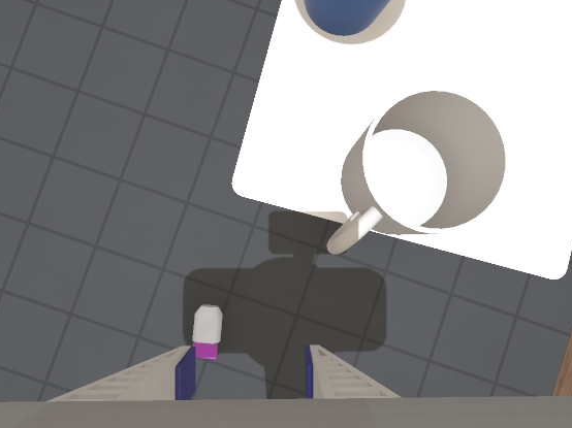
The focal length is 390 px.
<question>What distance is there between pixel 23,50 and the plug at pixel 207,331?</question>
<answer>26.3cm</answer>
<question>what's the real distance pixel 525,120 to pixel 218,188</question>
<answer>25.2cm</answer>
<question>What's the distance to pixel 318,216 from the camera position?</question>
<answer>30.7cm</answer>
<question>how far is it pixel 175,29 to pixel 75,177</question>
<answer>14.1cm</answer>
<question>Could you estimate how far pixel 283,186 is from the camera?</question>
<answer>30.8cm</answer>
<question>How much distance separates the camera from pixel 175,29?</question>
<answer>31.5cm</answer>
